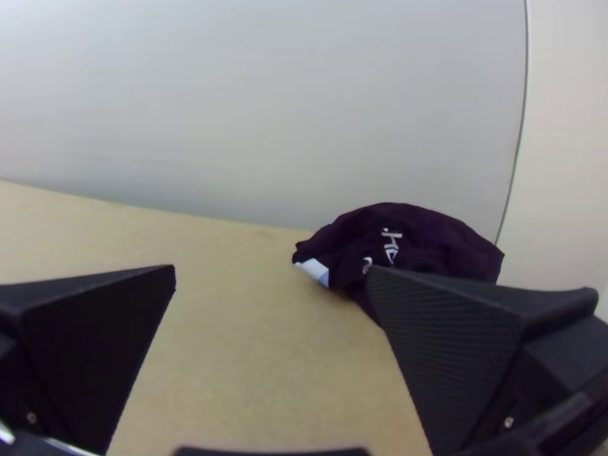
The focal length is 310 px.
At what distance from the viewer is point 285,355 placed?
10.82 inches

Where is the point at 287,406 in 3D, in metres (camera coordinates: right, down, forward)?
(-0.010, 0.144, 0.219)

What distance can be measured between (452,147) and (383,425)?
23.10 inches

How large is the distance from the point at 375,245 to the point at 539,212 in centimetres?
69.7

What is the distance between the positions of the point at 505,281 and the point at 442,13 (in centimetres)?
73.2

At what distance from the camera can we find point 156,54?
48.6 centimetres

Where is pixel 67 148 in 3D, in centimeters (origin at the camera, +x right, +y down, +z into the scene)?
(-52.8, -16.6, 52.9)

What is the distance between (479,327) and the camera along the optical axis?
55mm

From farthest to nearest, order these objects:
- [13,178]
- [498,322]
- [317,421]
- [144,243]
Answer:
[13,178] → [144,243] → [317,421] → [498,322]

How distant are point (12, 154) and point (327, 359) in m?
0.85

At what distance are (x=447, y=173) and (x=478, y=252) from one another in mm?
387

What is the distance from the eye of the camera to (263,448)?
6.95 inches

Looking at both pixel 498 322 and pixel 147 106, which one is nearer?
pixel 498 322

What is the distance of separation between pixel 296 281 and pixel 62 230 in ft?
1.26

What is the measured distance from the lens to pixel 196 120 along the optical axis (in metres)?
0.55

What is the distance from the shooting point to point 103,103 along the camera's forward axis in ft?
1.67

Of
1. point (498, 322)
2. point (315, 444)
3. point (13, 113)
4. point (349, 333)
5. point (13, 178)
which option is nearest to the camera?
point (498, 322)

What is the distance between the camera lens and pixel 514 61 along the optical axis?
1.792 feet

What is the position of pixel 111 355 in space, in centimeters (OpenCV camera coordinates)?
(-4.8, 3.4, 6.3)

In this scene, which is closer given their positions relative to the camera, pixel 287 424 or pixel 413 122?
pixel 287 424

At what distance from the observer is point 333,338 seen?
308 millimetres

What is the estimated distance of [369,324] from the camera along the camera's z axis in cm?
33.7

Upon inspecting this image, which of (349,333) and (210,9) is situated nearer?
(349,333)
